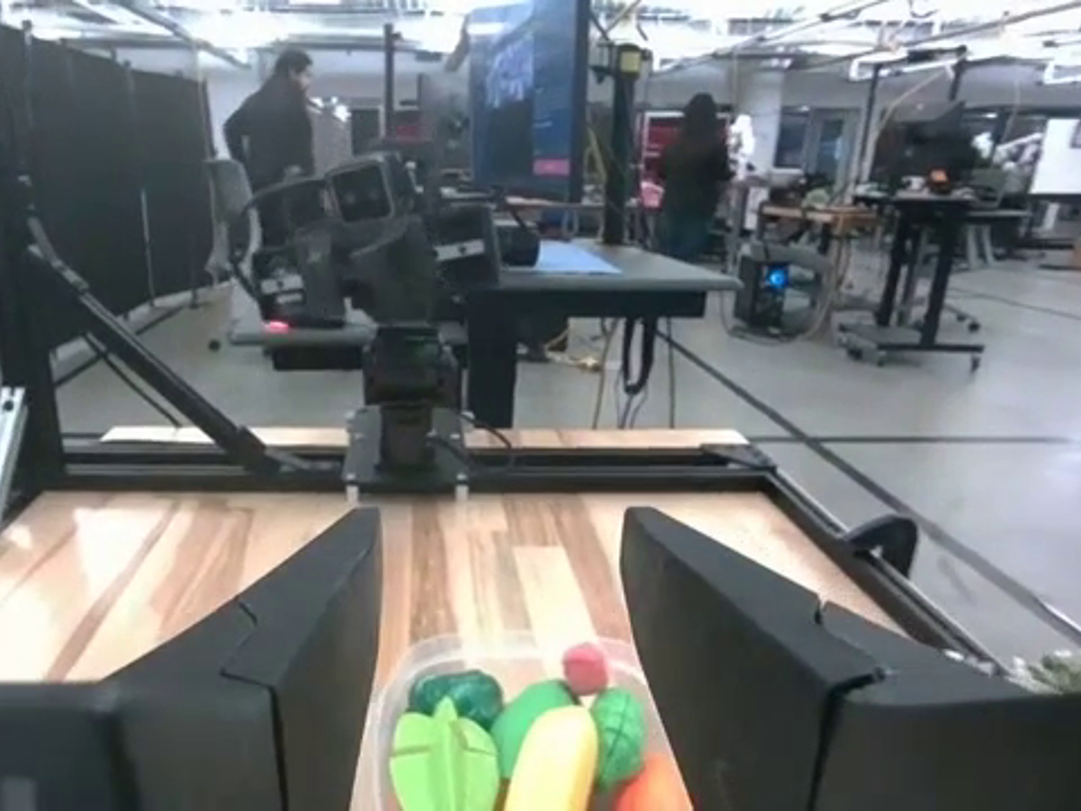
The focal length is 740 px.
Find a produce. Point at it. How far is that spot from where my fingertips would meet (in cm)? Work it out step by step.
Where the fingertips would meet: pixel (507, 535), depth ≈ 10.9 cm
Produce: pixel (528, 744), depth ≈ 33.0 cm
Forward = object depth - fingertip depth = 33.0 - 10.9 = 22.1 cm
Right of the fingertips ≈ 3.1 cm
Down from the fingertips ≈ 13.2 cm
Distance = sqrt(forward^2 + right^2 + down^2) = sqrt(22.1^2 + 3.1^2 + 13.2^2) = 25.9 cm
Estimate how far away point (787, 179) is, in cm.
486.6
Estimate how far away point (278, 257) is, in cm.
54.7
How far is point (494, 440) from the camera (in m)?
0.843
